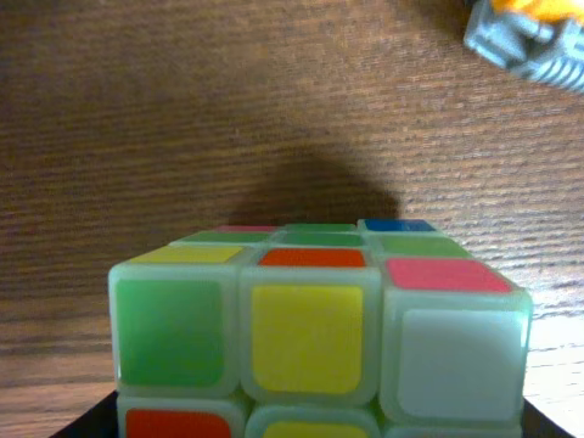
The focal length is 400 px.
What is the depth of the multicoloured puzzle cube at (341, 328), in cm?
5.8
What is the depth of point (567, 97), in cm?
10.7
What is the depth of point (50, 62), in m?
0.106
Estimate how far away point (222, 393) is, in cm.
6.0
